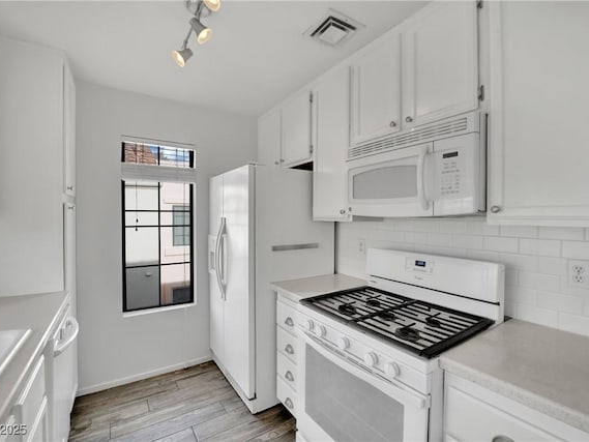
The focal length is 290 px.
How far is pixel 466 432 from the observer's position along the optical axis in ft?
3.42

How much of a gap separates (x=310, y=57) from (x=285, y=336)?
76.7 inches

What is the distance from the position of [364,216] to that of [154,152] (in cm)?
204

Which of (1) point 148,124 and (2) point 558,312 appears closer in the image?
(2) point 558,312

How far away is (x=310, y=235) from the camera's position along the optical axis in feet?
7.74

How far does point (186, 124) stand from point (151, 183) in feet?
2.15

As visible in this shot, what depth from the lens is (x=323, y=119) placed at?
7.08ft

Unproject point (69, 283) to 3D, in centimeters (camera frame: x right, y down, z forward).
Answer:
(-155, 43, 203)

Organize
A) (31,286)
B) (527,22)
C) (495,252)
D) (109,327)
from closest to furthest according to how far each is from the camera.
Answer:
(527,22) < (495,252) < (31,286) < (109,327)

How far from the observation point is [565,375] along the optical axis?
3.12ft

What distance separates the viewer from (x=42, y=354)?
126 centimetres

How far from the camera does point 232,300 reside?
2362 millimetres

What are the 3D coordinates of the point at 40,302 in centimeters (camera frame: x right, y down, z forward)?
(-141, 45, 163)

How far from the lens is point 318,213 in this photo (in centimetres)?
223

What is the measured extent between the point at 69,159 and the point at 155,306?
1454 millimetres

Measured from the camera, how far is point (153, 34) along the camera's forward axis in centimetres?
172

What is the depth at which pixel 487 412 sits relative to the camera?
984 mm

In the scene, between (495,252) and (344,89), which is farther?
(344,89)

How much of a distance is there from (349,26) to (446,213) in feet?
3.86

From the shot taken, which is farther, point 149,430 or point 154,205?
point 154,205

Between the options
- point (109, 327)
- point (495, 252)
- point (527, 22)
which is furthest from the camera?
point (109, 327)

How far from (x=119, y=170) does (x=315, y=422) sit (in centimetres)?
244

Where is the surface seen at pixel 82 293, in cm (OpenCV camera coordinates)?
(-174, 60, 241)
